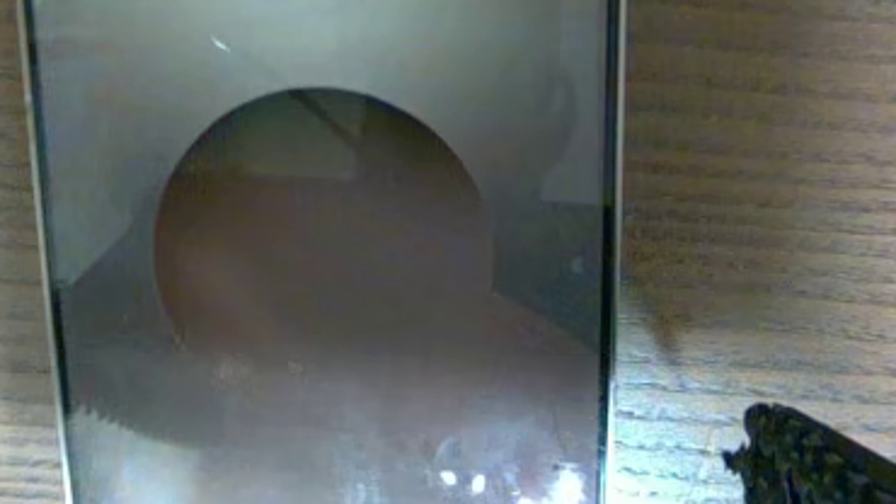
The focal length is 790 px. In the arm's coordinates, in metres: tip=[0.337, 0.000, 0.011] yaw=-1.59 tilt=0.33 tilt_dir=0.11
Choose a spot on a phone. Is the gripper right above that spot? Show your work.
Phone: pixel (325, 25)
Spot straight below the gripper: (369, 399)
Error right in the picture ≈ -0.006 m
Error up in the picture ≈ 0.051 m
Picture right, in the arm's axes = (cos(yaw), sin(yaw)) = (cos(-1.59), sin(-1.59)) = (-0.019, -1.000)
Picture up, in the arm's axes = (-sin(yaw), cos(yaw)) = (1.000, -0.019)
Move = error right × picture right + error up × picture up = -0.006 × (-0.019, -1.000) + 0.051 × (1.000, -0.019) = (0.051, 0.005) m
Target = tip + move = (0.337, 0.000) + (0.051, 0.005) = (0.388, 0.005) m
Distance to move = √(0.051² + 0.005²) = 0.051 m
Lined up (within 0.02 m)? 0.051 ≥ 0.02, so no
